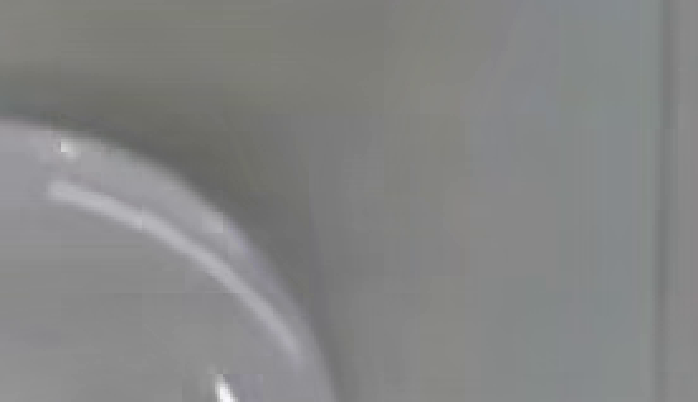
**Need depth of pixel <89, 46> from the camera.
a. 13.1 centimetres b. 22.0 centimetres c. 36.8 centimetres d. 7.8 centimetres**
c

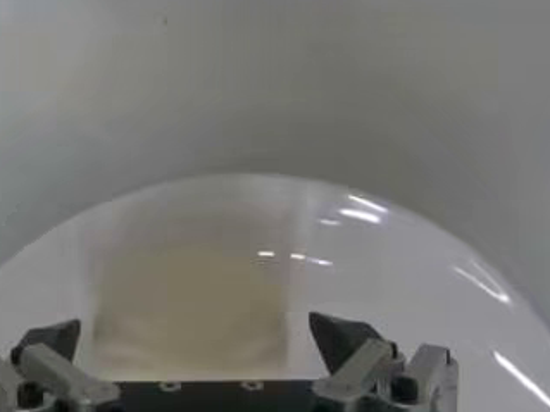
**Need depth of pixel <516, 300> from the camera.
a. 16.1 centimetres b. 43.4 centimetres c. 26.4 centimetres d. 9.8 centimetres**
c

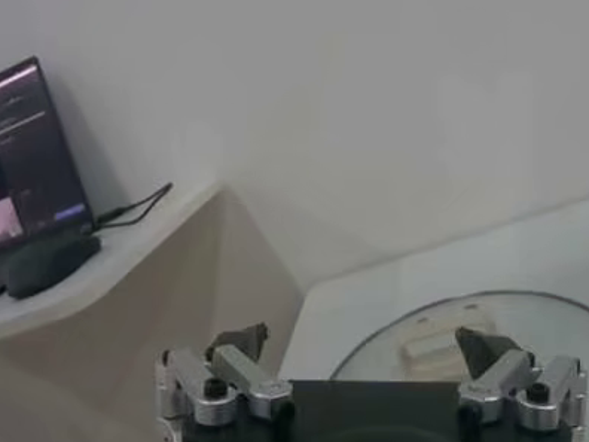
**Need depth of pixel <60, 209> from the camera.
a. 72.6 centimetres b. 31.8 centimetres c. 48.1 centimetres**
a

